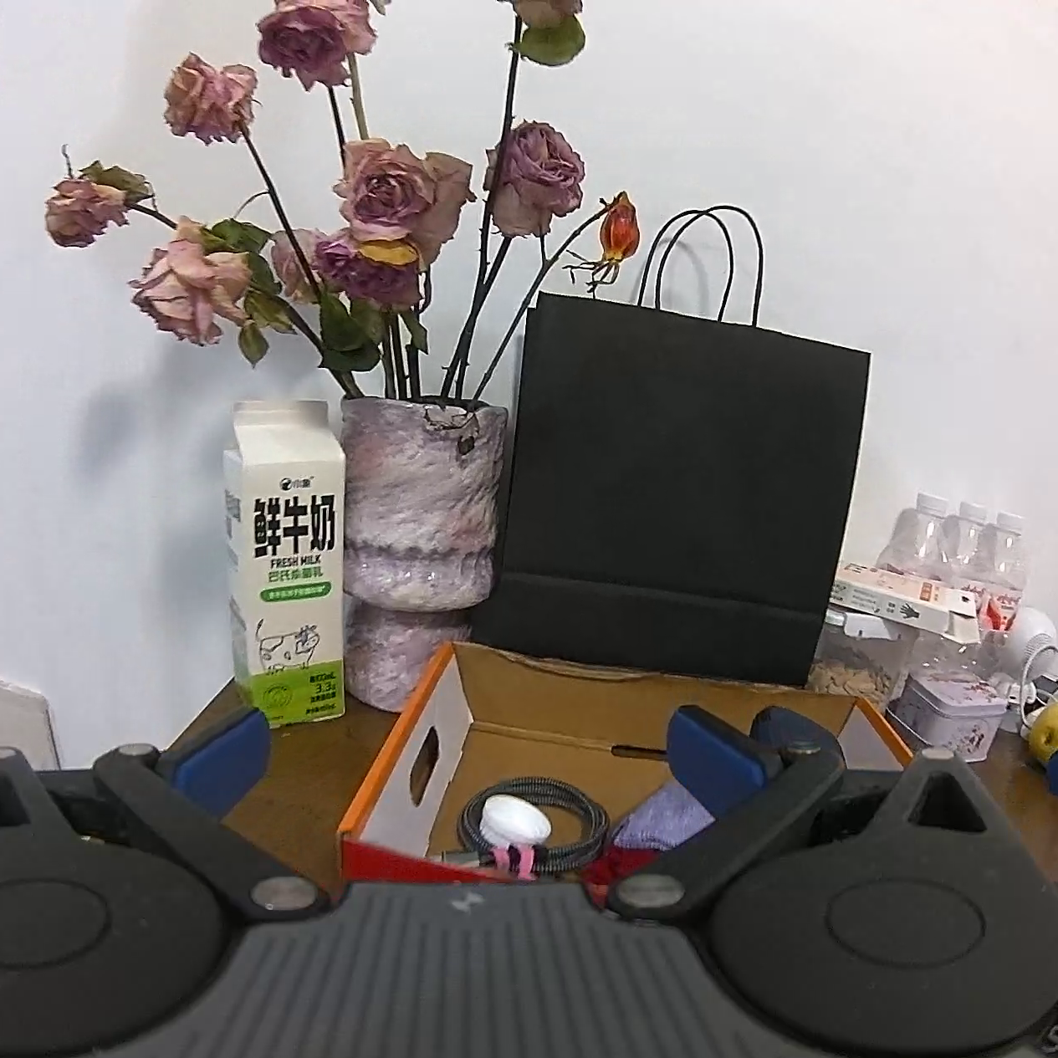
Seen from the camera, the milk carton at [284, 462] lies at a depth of 15.5 inches.
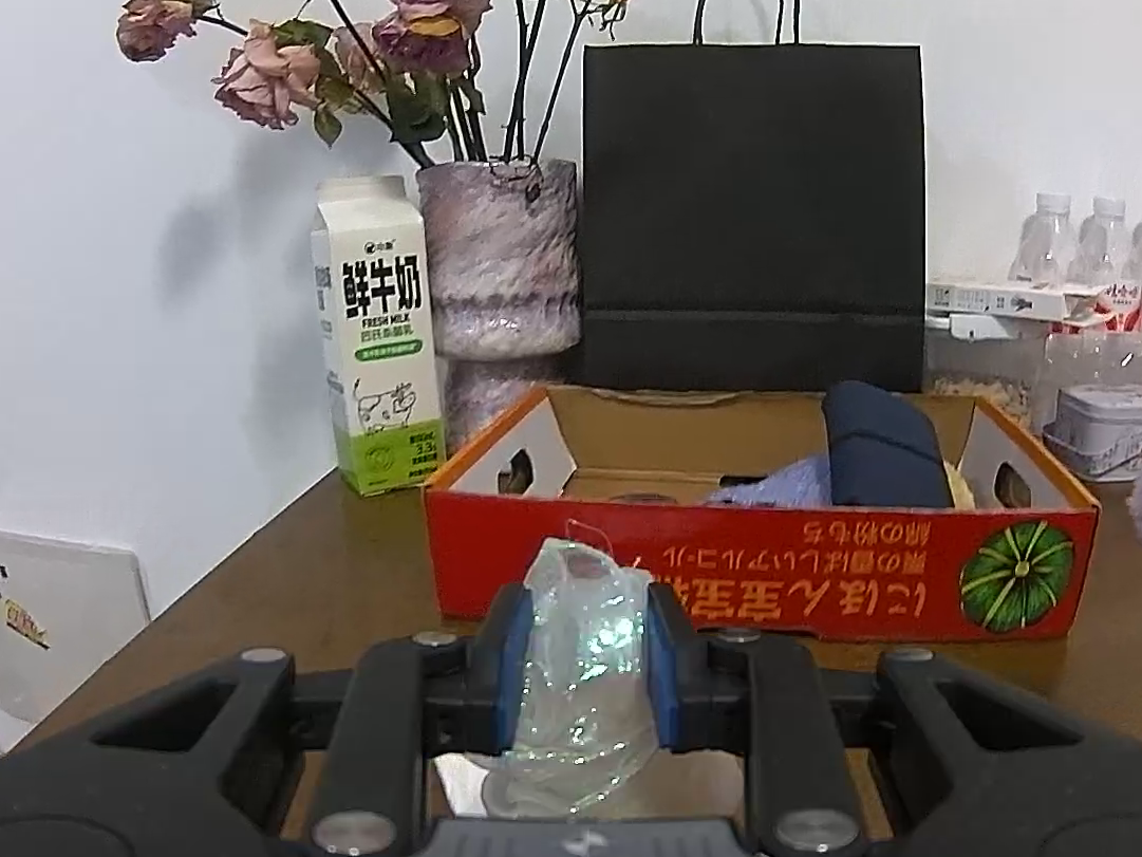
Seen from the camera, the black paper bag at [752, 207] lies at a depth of 21.6 inches.
